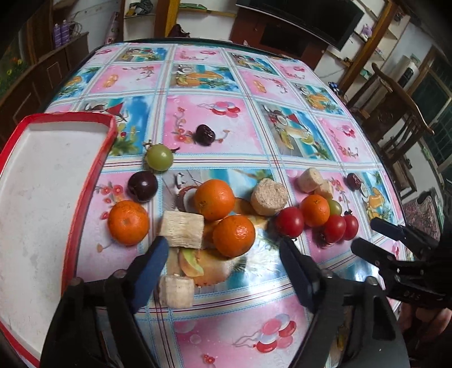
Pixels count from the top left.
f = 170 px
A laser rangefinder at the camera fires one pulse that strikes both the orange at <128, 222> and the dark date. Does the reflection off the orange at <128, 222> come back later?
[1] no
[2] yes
1
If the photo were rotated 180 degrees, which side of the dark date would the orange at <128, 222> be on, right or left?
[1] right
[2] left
1
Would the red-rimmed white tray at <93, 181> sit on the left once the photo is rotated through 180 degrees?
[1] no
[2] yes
1
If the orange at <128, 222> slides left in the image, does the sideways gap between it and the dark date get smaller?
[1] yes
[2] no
2
